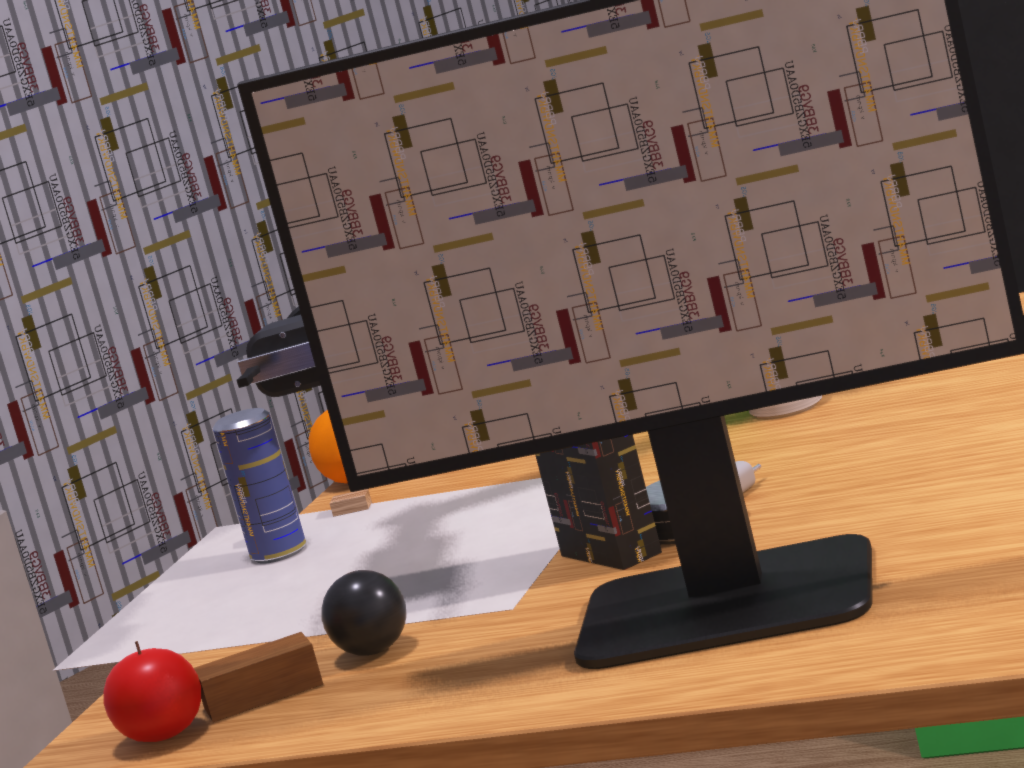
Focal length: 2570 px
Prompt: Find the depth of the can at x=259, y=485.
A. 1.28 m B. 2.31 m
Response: B

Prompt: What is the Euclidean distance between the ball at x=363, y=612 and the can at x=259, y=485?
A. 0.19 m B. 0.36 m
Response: B

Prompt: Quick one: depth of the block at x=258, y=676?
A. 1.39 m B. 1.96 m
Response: B

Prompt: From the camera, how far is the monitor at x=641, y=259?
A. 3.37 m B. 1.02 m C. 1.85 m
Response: C

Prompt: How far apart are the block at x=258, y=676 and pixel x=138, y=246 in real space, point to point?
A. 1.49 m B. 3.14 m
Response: B

